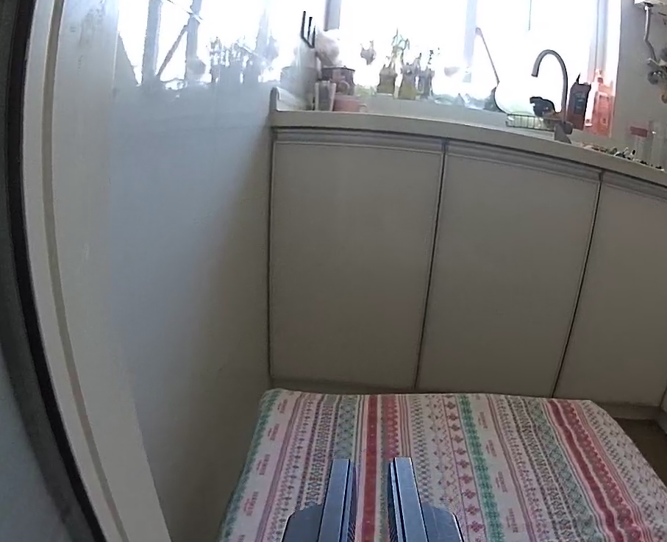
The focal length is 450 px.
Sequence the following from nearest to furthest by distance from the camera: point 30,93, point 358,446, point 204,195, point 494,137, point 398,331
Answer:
point 30,93 < point 358,446 < point 204,195 < point 494,137 < point 398,331

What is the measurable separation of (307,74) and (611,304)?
1.127m

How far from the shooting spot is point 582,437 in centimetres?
59.1

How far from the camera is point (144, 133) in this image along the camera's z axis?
0.474 meters

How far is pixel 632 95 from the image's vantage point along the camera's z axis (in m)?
1.345

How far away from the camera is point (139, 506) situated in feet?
0.834

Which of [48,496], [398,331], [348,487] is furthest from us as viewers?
[398,331]

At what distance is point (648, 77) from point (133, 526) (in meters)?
1.937

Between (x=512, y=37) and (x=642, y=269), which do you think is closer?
(x=642, y=269)

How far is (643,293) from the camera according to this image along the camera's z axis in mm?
1017

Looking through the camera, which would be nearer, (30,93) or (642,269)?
(30,93)

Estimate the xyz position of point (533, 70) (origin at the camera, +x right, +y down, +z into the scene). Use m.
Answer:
(0.572, -0.630, 1.174)

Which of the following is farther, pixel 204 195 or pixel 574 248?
pixel 574 248

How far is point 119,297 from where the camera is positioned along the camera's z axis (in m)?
0.454

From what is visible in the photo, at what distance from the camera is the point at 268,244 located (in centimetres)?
110.9

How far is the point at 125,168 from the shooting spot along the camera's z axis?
0.445 metres

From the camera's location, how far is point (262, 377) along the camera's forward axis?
1130 millimetres

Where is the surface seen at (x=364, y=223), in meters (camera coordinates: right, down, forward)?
(0.072, -0.114, 1.069)

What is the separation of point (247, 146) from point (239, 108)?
0.097 meters

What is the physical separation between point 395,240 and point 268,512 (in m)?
0.740

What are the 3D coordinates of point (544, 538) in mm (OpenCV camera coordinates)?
(240, 298, 407)

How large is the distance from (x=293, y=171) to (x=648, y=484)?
3.129 feet

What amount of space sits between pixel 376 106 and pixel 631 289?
1022 mm
